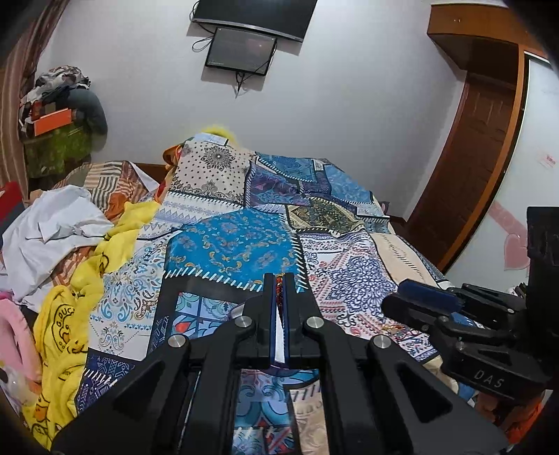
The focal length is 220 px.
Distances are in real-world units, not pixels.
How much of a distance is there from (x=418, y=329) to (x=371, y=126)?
1810 millimetres

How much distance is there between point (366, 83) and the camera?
4.258 ft

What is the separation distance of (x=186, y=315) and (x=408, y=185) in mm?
2372

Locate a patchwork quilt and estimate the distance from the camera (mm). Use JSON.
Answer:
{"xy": [238, 242], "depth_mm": 365}

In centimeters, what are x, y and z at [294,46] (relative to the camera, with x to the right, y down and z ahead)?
(9.5, -120.0, 106.9)

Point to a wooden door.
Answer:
(472,158)

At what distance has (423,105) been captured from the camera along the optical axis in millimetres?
1451

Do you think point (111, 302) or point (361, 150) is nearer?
point (111, 302)

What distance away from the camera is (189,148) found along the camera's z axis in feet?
1.949

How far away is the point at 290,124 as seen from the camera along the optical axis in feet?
4.666

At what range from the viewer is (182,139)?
1311 mm

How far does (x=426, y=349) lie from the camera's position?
0.199 metres

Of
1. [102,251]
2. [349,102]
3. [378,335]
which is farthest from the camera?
[349,102]

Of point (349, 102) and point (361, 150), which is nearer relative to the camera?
point (349, 102)

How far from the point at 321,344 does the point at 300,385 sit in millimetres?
177

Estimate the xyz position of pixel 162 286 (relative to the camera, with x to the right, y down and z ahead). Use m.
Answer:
(-0.162, 0.083, 0.257)

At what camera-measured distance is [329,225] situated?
0.549 m

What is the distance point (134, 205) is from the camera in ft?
1.615

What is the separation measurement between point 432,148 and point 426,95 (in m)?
0.601
